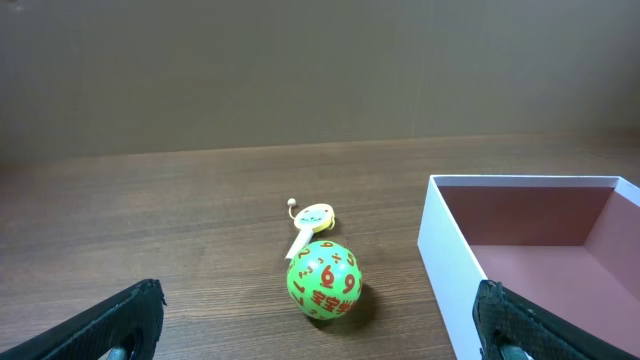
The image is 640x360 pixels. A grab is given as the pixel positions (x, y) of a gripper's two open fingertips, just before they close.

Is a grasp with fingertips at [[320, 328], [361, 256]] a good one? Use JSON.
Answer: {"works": true}

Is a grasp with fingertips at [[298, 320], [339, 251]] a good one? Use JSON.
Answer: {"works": true}

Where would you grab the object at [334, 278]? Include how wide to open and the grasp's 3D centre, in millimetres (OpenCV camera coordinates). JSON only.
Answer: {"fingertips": [[284, 265], [370, 296]], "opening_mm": 82, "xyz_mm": [4, 86, 282]}

